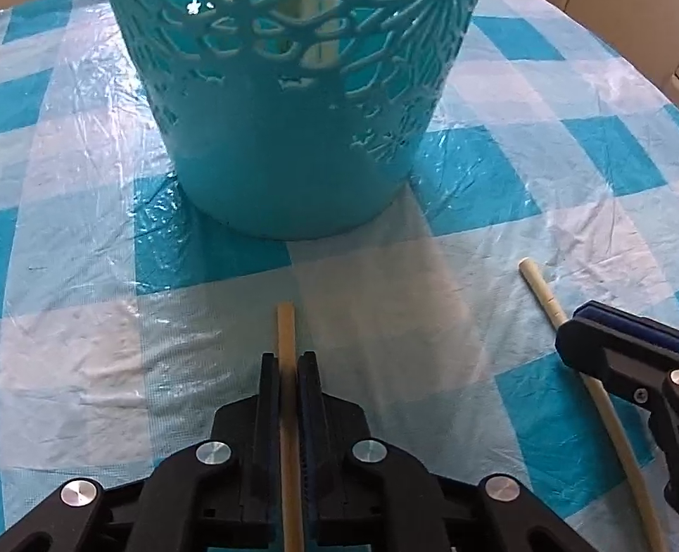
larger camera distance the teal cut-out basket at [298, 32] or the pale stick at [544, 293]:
pale stick
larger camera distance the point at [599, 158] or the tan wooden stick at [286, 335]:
point at [599, 158]
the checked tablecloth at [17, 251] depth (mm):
138
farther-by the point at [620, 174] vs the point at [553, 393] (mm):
60
